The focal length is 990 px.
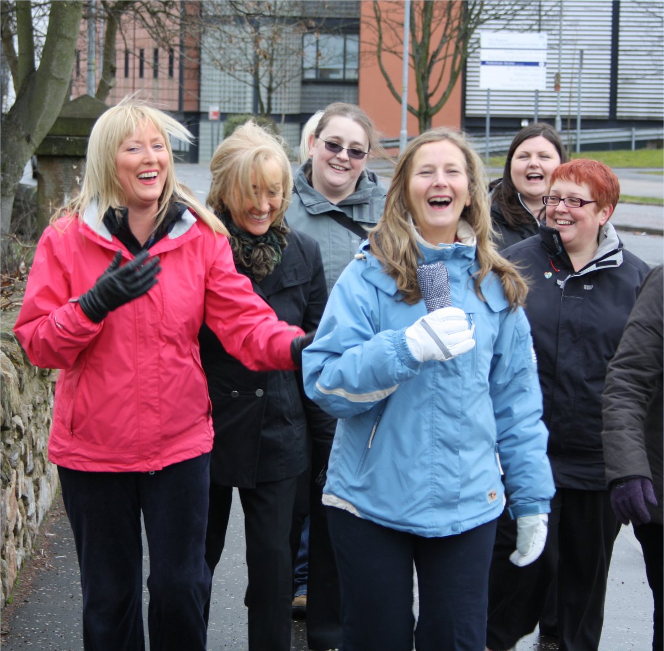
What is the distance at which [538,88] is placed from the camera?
3150cm

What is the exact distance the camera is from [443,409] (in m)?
2.88

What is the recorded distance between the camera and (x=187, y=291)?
3.27 metres

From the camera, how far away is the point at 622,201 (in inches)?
926

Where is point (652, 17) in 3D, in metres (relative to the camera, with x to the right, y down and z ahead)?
(13.45, -12.93, 41.44)

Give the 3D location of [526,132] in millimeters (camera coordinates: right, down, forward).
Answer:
(923, -912, 4676)

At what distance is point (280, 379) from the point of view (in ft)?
12.3

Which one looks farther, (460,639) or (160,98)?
(160,98)

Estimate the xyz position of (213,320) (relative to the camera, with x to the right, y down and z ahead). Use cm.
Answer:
(-41, -2, 342)

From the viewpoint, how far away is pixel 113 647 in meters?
3.29

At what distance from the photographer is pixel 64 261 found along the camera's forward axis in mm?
3148

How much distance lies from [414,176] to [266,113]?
104ft

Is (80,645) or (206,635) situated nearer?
(206,635)

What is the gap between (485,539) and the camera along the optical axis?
9.65 feet

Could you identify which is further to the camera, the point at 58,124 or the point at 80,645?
the point at 58,124

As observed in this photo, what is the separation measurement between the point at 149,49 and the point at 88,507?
1715 inches

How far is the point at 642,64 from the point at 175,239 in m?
43.1

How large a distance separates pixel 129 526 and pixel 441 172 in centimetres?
153

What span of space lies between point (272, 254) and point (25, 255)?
456 cm

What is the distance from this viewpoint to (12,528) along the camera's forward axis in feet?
14.5

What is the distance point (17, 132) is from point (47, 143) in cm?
67

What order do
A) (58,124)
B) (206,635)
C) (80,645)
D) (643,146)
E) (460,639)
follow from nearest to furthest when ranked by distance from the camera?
(460,639)
(206,635)
(80,645)
(58,124)
(643,146)

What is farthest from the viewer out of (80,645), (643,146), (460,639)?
(643,146)
